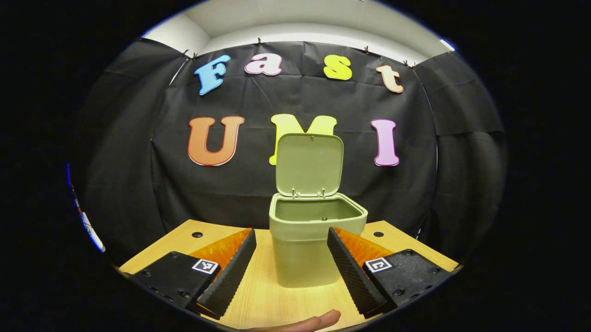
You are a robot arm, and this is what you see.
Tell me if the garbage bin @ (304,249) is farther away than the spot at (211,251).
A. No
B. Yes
B. Yes
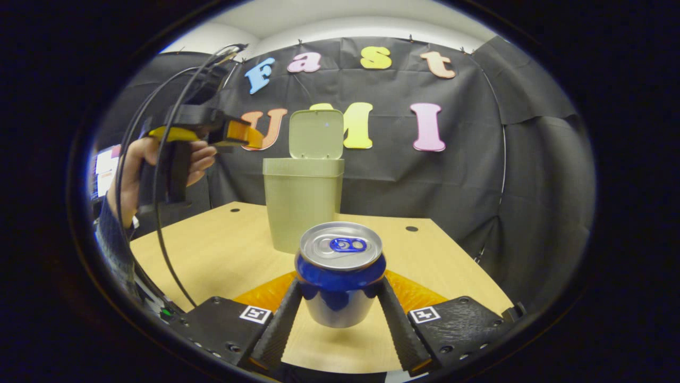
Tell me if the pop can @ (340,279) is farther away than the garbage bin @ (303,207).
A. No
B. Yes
A. No
